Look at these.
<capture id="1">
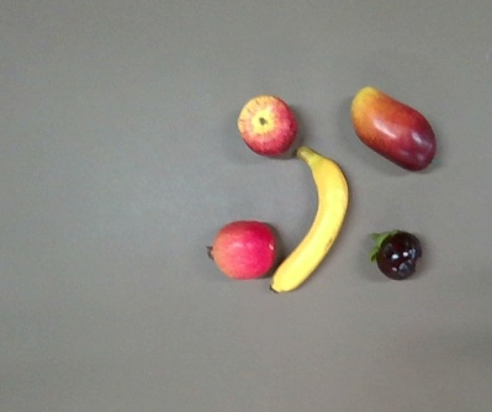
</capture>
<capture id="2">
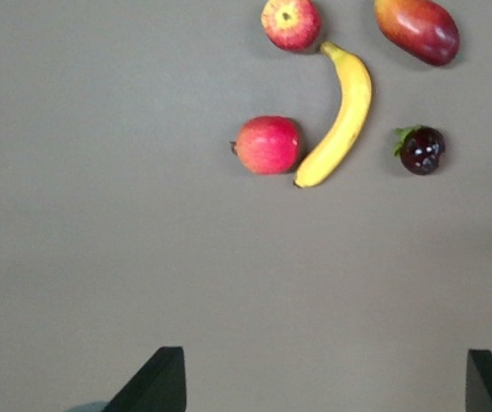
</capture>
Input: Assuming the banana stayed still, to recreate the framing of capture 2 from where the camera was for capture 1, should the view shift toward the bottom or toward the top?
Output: toward the bottom
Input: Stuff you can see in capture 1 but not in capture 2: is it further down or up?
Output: up
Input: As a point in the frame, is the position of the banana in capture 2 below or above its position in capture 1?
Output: above
